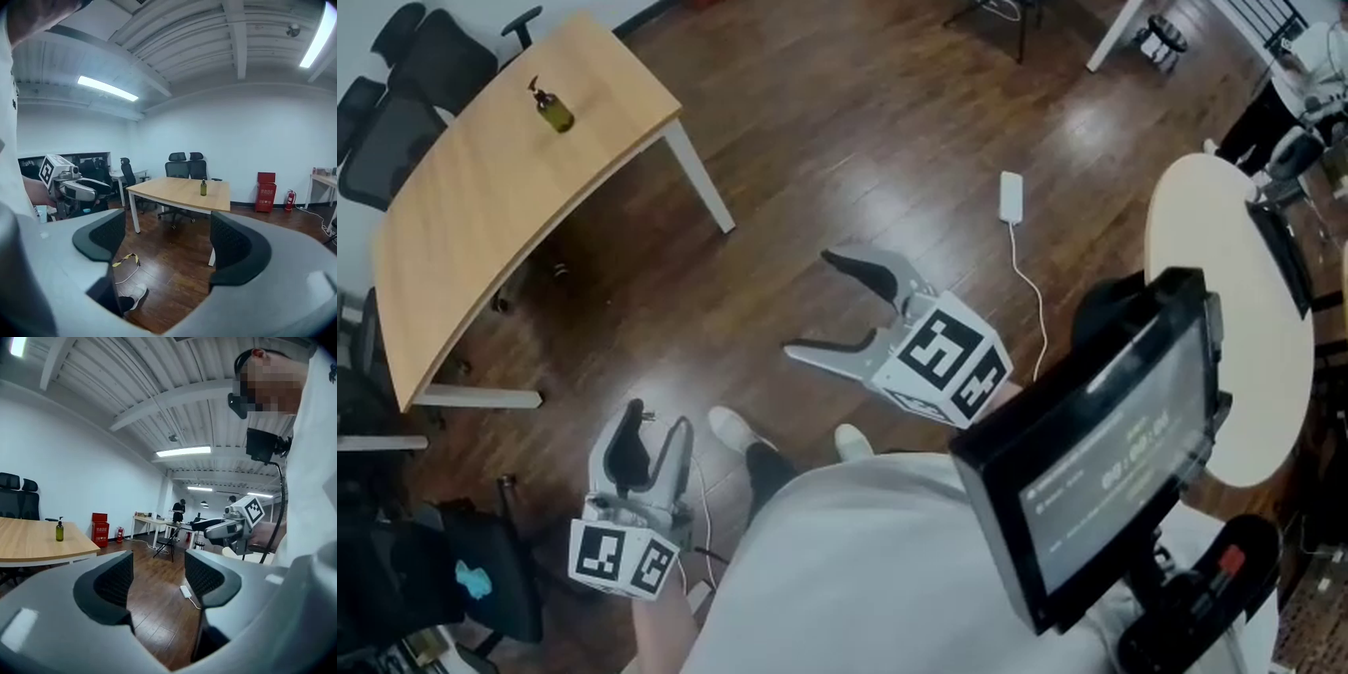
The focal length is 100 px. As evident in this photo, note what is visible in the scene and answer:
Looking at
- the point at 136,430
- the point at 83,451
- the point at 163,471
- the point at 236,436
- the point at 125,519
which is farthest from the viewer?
the point at 163,471

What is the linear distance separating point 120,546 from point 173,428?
90.65 inches

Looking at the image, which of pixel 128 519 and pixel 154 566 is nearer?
pixel 154 566

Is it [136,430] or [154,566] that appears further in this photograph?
[136,430]

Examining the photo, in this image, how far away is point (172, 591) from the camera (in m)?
0.84

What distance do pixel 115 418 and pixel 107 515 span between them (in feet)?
5.61

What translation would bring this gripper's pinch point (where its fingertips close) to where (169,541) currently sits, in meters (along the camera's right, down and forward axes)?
(0.026, 0.533, 1.429)

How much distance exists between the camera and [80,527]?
1.20 m

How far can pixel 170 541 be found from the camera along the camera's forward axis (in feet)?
5.08

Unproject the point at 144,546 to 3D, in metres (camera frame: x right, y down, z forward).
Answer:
(-0.495, 0.847, 1.954)

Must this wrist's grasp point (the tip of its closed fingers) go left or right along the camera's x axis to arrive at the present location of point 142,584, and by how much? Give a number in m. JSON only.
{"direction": "left", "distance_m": 0.254}

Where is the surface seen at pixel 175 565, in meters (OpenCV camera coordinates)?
(0.112, 0.918, 1.384)

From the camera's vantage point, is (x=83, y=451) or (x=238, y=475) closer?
(x=83, y=451)

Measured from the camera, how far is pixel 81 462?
3.535 ft

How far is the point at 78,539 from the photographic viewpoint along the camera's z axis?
455 millimetres

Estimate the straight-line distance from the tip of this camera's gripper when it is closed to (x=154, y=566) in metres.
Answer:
1.42

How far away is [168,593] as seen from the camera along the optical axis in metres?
0.79

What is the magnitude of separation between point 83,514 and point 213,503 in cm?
438.4

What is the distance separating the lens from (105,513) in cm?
154.5

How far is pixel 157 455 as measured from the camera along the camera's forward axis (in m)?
2.38

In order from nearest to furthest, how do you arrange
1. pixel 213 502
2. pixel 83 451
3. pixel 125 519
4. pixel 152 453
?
pixel 83 451, pixel 125 519, pixel 152 453, pixel 213 502

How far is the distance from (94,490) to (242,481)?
12.267 ft

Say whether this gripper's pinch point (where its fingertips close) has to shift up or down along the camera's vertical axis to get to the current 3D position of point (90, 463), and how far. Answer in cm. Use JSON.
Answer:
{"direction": "up", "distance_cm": 69.7}

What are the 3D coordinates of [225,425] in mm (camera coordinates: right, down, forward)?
(881, -1208, 1143)

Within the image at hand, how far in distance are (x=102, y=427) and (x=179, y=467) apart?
2.55 metres

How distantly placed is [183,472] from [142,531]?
238.0 cm

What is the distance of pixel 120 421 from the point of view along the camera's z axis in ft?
3.64
